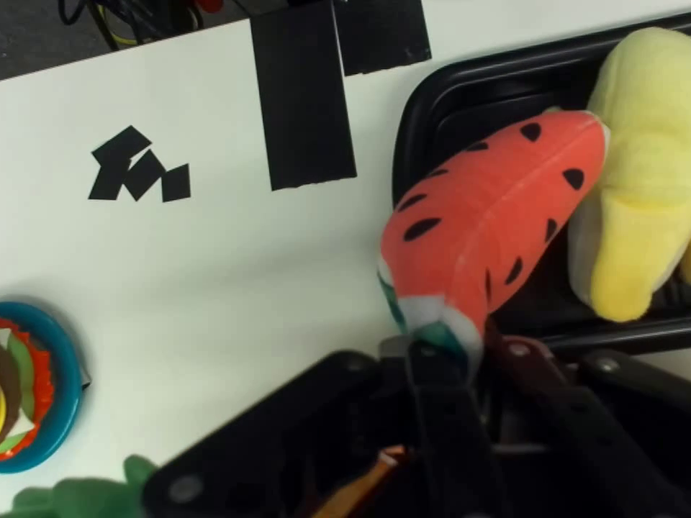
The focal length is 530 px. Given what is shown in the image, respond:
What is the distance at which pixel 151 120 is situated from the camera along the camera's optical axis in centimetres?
32.0

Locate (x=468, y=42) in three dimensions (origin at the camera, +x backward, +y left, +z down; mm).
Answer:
(-294, -68, -120)

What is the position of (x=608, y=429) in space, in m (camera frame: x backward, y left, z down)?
(-0.092, -0.045, 0.030)

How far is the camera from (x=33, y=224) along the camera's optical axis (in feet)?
1.07

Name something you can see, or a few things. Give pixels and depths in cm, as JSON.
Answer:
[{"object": "single watermelon slice", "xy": [491, 211], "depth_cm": 15.2}]

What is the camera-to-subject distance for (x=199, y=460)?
0.09 meters

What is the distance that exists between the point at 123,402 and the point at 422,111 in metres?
0.23

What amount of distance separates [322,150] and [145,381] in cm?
17.0

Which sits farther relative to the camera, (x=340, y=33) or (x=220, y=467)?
(x=340, y=33)

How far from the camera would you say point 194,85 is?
1.041 ft

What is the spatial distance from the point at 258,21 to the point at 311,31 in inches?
1.32

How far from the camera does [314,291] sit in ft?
0.97

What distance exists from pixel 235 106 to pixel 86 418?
0.20m

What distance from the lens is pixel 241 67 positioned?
314mm

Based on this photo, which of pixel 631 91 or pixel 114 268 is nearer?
pixel 631 91

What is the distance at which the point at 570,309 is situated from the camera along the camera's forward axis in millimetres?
270

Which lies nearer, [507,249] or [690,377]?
[507,249]

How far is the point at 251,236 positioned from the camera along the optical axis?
0.998 ft
